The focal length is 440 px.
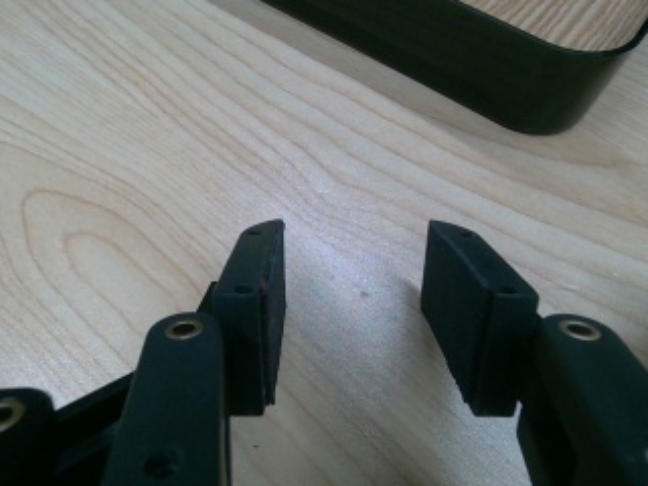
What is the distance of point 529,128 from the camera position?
0.137 metres

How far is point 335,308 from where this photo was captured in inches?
4.33

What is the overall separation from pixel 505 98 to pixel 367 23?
5.2cm

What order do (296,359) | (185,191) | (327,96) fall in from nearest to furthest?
(296,359), (185,191), (327,96)

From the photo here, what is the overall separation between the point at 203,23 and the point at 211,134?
0.060m

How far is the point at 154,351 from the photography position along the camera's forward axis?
0.200 ft

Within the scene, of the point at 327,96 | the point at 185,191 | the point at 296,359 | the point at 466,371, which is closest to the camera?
the point at 466,371

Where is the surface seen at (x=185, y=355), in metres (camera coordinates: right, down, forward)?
(-0.019, 0.015, 0.060)

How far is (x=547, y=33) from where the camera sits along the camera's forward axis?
153 mm

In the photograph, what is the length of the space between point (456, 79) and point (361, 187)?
49mm

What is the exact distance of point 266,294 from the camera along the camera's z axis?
2.83 inches

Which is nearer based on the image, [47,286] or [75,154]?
[47,286]

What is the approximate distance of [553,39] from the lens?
0.496 feet

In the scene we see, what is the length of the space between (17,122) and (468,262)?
14.7 cm

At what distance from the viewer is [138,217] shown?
0.403ft

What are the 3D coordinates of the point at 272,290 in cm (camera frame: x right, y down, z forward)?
(-0.9, 0.8, 7.8)

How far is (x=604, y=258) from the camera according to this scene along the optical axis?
0.118 m

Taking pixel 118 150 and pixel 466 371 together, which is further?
pixel 118 150

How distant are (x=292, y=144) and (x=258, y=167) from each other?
0.044ft

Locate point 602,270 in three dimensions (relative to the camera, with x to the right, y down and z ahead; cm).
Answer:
(7.3, 0.7, 11.6)

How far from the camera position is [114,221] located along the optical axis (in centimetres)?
12.2

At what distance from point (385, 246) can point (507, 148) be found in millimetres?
53

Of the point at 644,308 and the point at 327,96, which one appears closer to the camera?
the point at 644,308
